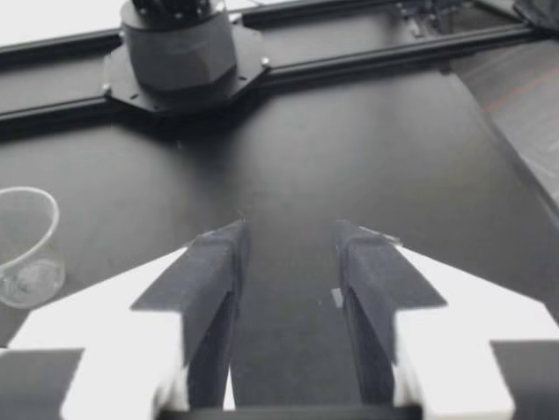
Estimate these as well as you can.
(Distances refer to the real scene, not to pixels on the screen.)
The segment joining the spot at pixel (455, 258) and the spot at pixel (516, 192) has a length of 0.104 m.
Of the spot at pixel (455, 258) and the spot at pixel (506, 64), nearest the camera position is the spot at pixel (455, 258).
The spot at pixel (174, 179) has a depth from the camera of 0.571 m.
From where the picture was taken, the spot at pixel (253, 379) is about 0.414 m away.
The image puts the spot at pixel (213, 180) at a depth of 0.566 m.
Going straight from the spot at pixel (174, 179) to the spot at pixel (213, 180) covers 0.040 m.
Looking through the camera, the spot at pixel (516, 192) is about 0.521 m away.
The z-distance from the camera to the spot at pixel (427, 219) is 0.507 m.
